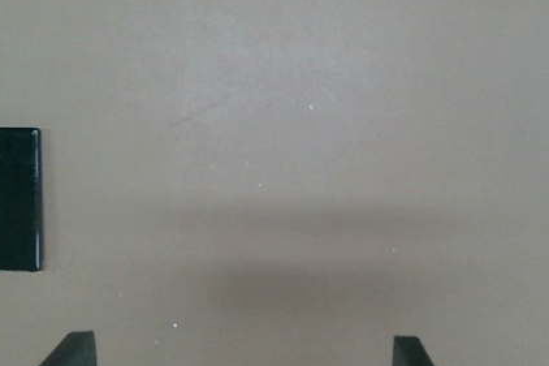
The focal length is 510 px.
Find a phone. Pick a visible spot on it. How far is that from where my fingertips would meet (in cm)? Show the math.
Where the fingertips would meet: at (249, 347), depth ≈ 16.4 cm
Phone: at (7, 151), depth ≈ 53.7 cm
Ahead = object depth - fingertip depth = 53.7 - 16.4 = 37.3 cm
Right of the fingertips ≈ -28.5 cm
Down from the fingertips ≈ -7.2 cm
Distance = √(ahead² + right² + down²) = √(37.3² + (-28.5)² + (-7.2)²) = 47.5 cm
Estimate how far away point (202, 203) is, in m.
0.548
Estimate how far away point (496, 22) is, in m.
0.532
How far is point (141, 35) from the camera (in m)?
0.534
